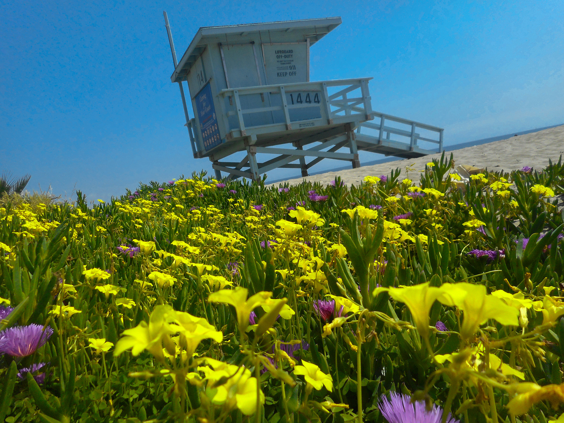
From where the picture was taken, the purple flower at 487,254 is about 45.5 cm away.
The object referred to as the purple flower at 487,254 is roughly 4.5 cm long.
